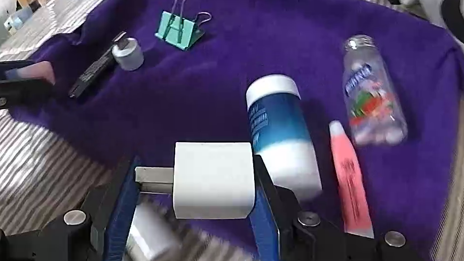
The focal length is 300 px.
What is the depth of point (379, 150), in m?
0.165
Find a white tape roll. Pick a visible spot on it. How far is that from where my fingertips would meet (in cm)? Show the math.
Where the fingertips would meet: at (195, 168), depth ≈ 12.9 cm
White tape roll: at (128, 53), depth ≈ 24.7 cm
Ahead = object depth − fingertip depth = 24.7 − 12.9 = 11.8 cm
Right of the fingertips ≈ -5.5 cm
Down from the fingertips ≈ -6.5 cm
Total distance = √(ahead² + right² + down²) = √(11.8² + (-5.5)² + (-6.5)²) = 14.6 cm
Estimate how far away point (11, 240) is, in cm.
6.4
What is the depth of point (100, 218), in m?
0.074
